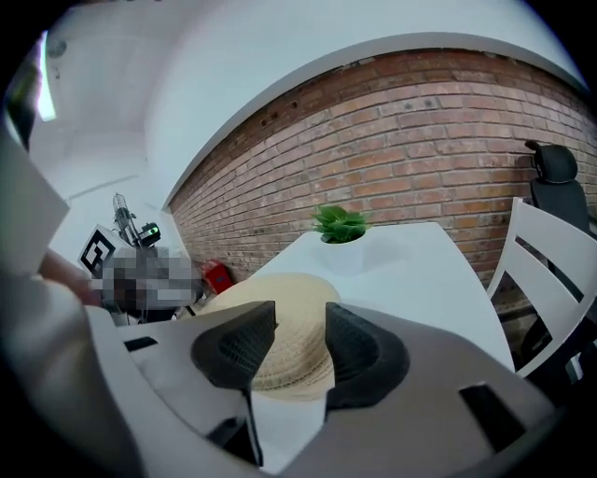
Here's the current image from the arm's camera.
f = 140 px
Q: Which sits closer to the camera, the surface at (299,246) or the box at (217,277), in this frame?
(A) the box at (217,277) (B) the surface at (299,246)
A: B
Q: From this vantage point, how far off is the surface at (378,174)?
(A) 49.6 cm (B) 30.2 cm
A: A
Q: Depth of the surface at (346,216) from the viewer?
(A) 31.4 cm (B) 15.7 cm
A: A
